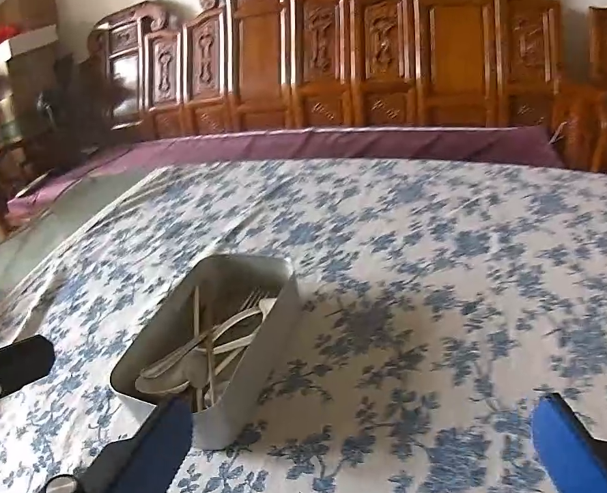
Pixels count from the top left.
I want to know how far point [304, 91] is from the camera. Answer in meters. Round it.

1.45 m.

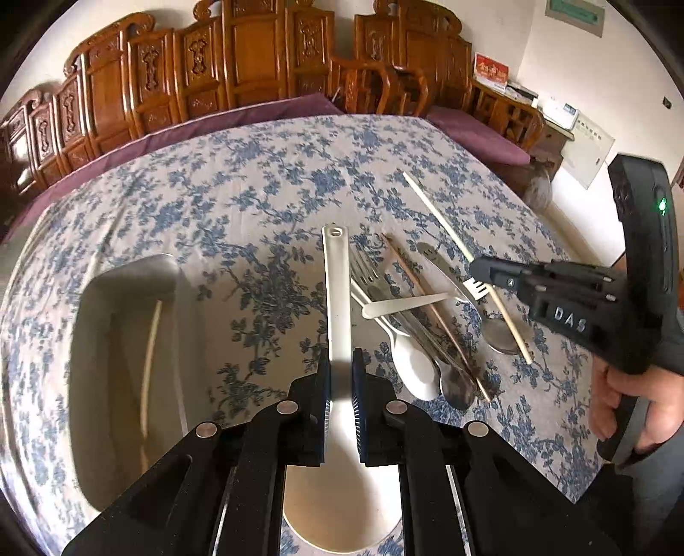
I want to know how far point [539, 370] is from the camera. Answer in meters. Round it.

0.21 m.

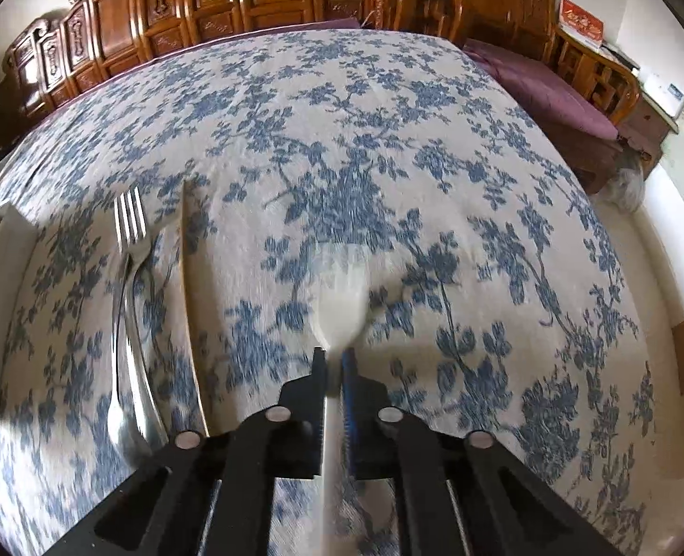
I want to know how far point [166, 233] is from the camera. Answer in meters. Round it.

0.16 m.

